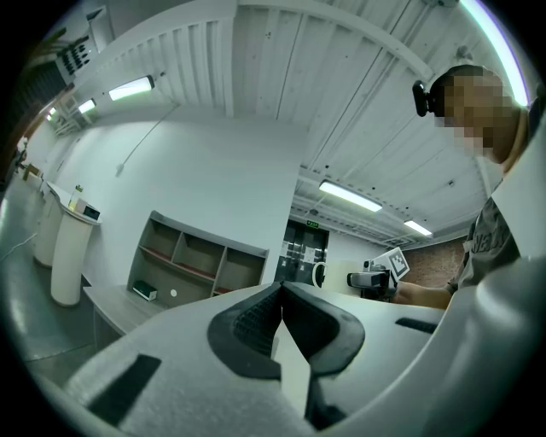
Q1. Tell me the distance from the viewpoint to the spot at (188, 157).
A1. The estimated depth of the spot at (188, 157) from the camera is 103.7 centimetres.

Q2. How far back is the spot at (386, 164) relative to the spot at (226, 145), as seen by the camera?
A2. The distance from the camera to the spot at (386, 164) exceeds that to the spot at (226, 145) by 33.9 centimetres.

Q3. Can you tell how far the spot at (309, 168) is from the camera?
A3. The camera is separated from the spot at (309, 168) by 207.9 centimetres.

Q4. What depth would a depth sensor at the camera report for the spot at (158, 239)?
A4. Relative to the camera, the spot at (158, 239) sits at a depth of 77.2 centimetres.

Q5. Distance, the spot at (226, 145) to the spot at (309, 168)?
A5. The vector from the spot at (226, 145) to the spot at (309, 168) has a length of 142.0 centimetres.

